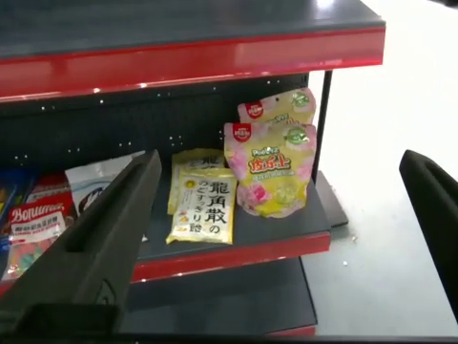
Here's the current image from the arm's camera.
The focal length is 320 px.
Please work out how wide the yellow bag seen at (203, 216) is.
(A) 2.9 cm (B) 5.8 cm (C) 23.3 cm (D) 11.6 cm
(D) 11.6 cm
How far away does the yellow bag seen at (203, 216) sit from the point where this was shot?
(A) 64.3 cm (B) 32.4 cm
(A) 64.3 cm
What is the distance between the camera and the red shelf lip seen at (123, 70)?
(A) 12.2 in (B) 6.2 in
(A) 12.2 in
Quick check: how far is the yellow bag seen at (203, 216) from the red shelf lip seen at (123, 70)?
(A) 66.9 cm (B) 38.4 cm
(B) 38.4 cm
